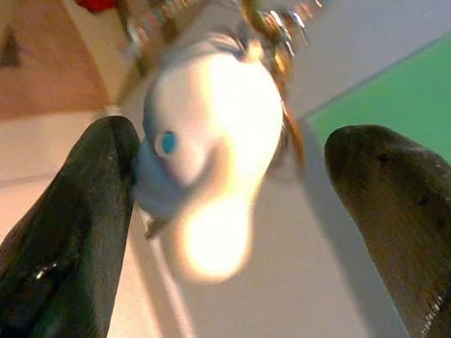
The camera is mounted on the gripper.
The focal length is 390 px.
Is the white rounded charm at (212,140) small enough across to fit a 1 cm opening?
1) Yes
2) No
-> 2) No
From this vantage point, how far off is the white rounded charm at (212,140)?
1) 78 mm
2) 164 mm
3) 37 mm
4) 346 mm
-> 1) 78 mm
